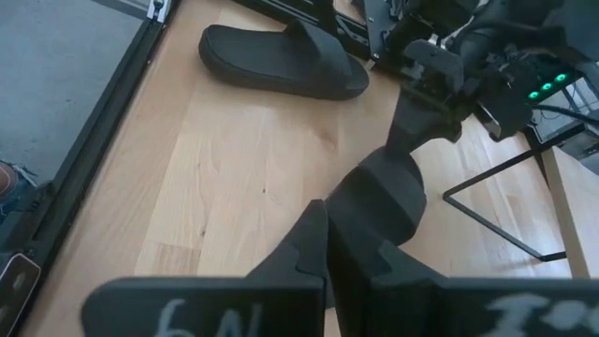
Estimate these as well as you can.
**If you measured from the camera, would the point at (490,236) or the point at (502,125) be closer?**
The point at (502,125).

**I want to know how far the point at (507,170) is from the camera.**
Approximately 21.4 in.

**Along the viewing direction, how far away is the point at (218,162)?**
Approximately 12.2 in.

**What is the distance between the point at (19,271) and the point at (507,170), measured point to point?**
Approximately 25.8 in.

**the depth at the point at (347,42)?**
Approximately 19.5 in.

**What is the true 3D distance from the point at (218,162) to the point at (502,125)?**
Approximately 11.4 in.

**Compared with the point at (544,222), is the point at (19,271) farther from the camera? Reply YES or NO.**
NO.

